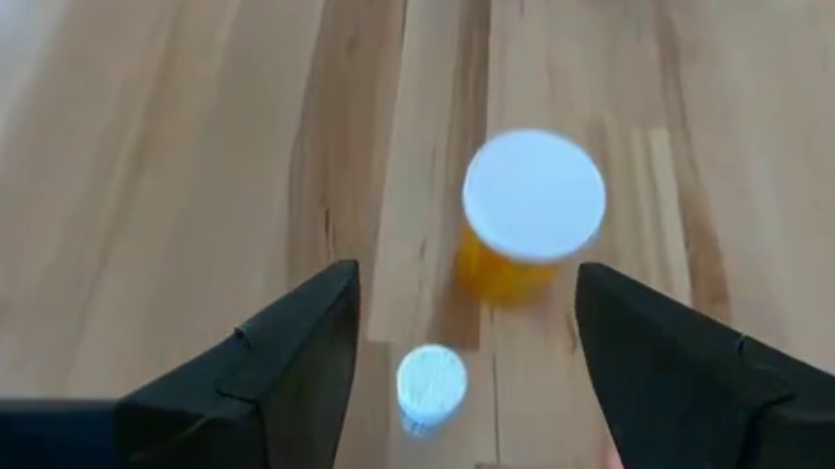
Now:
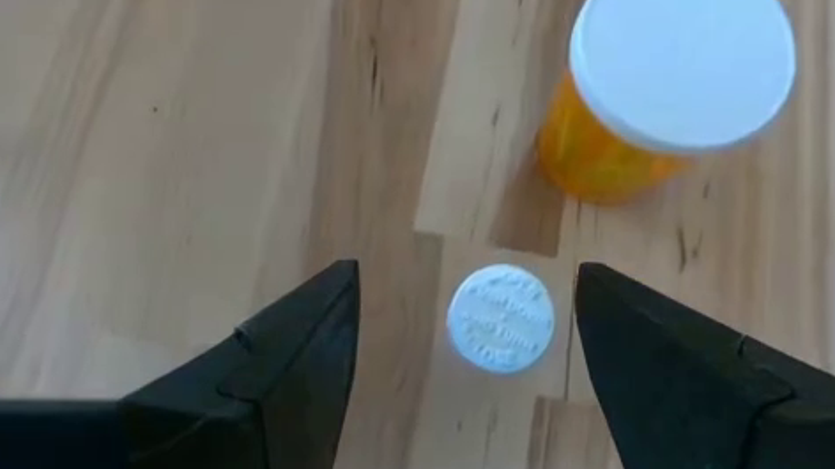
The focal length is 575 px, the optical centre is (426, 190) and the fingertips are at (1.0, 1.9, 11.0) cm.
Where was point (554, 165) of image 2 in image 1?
[470, 281]
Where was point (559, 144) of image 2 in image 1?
[472, 265]
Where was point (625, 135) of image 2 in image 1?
[511, 255]
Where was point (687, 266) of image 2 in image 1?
[575, 348]
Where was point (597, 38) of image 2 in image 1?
[481, 194]
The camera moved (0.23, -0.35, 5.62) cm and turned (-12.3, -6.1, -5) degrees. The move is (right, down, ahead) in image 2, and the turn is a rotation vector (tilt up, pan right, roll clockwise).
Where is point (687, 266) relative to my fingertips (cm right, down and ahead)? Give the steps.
In image 1: (575, 348)
Lens distortion: small
Without the rotation = (575, 348) rotated by (12.3, 6.1, 5) degrees = (626, 239)
Disparity in x = 626 - 687 = -61 px
Pixels from centre = 626 - 426 = 200 px
Depth = (focal length * move right - pixels from centre * move ahead) / disparity = (575 * 0.23 - 200 * 5.62) / (-61) = (132.25 - 1124) / (-61) = -991.75 / (-61) = 16.3 cm
Right of the camera = (x - centre x) * depth / focal length = (687 - 426) * 16.3 / 575 = 7.4 cm
Down from the camera = (y - centre y) * depth / focal length = (266 - 190) * 16.3 / 575 = 2.2 cm
Offset = (right, down, depth) - fingertips = (7.4, 2.2, 16.3) - (1.0, 1.9, 11.0) = (6.4, 0.3, 5.3) cm
Between the fingers? no
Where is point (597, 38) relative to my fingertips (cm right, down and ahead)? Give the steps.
In image 1: (481, 194)
Lens distortion: small
Without the rotation = (481, 194) rotated by (12.3, 6.1, 5) degrees = (551, 76)
Disparity in x = 551 - 597 = -46 px
Pixels from centre = 551 - 426 = 125 px
Depth = (focal length * move right - pixels from centre * move ahead) / disparity = (575 * 0.23 - 125 * 5.62) / (-46) = (132.25 - 702.5) / (-46) = -570.25 / (-46) = 12.4 cm
Right of the camera = (x - centre x) * depth / focal length = (597 - 426) * 12.4 / 575 = 3.7 cm
Down from the camera = (y - centre y) * depth / focal length = (38 - 190) * 12.4 / 575 = -3.3 cm
Offset = (right, down, depth) - fingertips = (3.7, -3.3, 12.4) - (1.0, 1.9, 11.0) = (2.7, -5.2, 1.4) cm
Between the fingers? no
